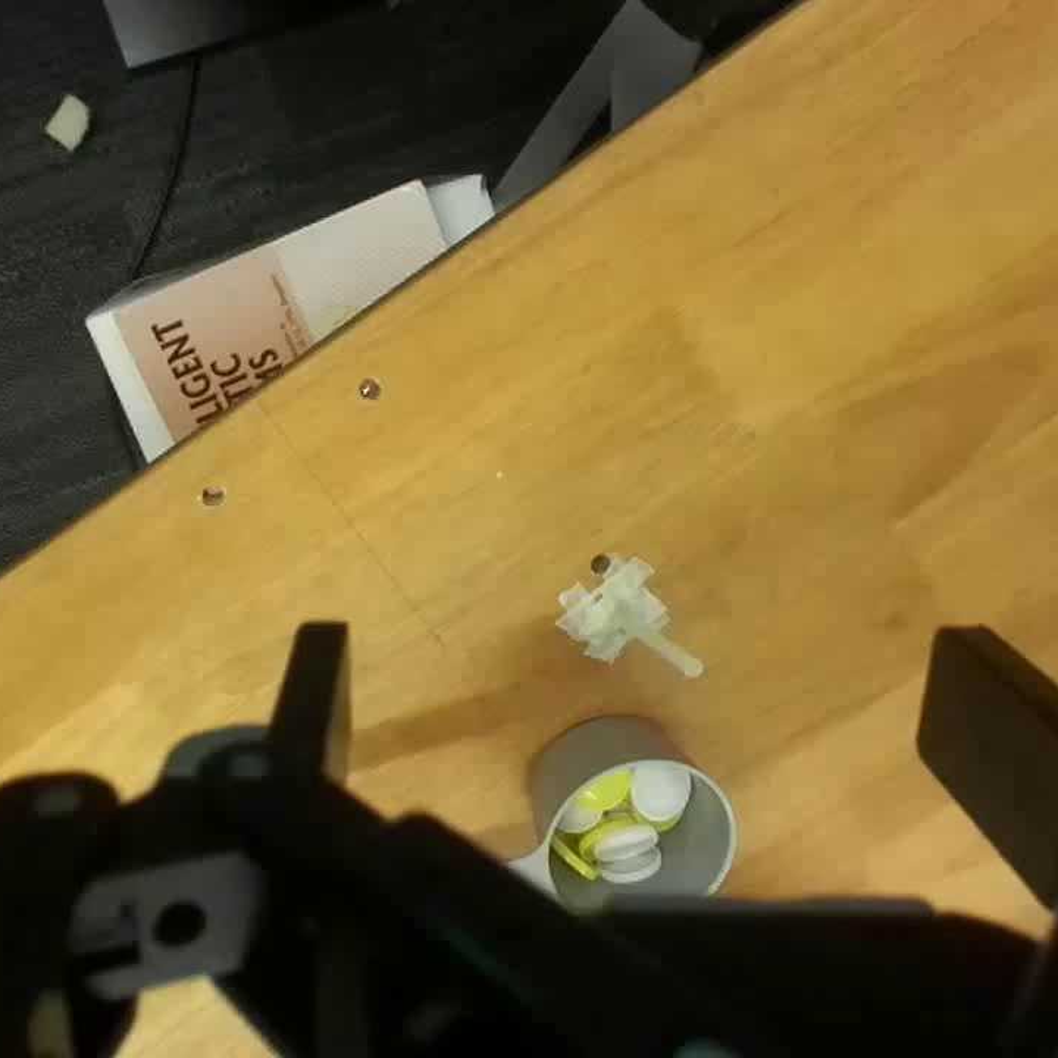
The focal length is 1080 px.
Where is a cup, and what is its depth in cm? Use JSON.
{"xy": [612, 744], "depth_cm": 47.6}
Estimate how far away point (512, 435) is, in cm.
46.7
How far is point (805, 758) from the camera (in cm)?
53.4
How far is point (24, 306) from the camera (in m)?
1.13
